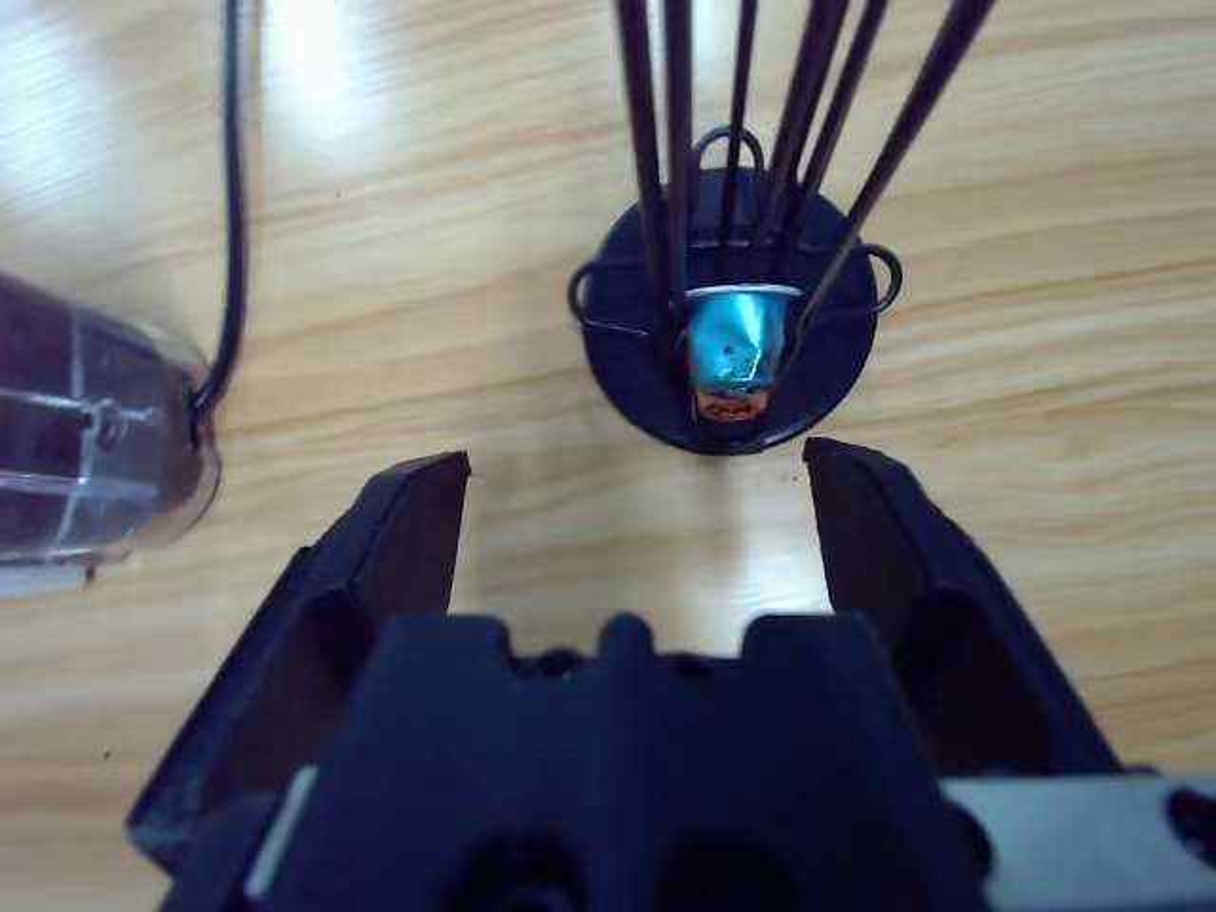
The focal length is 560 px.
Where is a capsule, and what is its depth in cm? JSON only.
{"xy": [734, 352], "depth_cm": 15.0}
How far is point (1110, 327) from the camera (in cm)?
20.5
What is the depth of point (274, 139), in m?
0.25
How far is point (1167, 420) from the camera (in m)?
0.20
